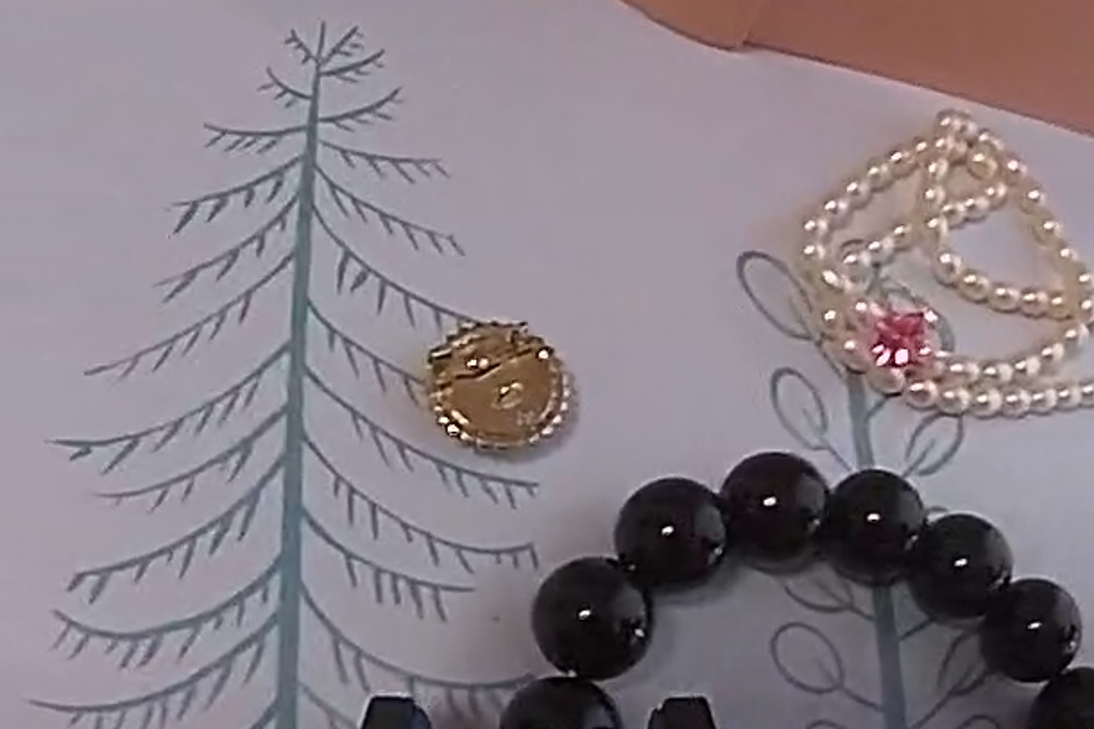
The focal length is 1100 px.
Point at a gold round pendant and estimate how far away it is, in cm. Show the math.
Position in the image: (496, 382)
Edge pixels: (427, 386), (572, 386)
Span in the image = 572 - 427 = 145 px
Real span ≈ 2.0 cm
Distance from the camera = focal length · real span / span in the image = 1100 · 2.0 / 145 = 15.2 cm
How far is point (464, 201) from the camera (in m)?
0.16
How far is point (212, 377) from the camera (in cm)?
14.6
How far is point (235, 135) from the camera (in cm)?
16.0
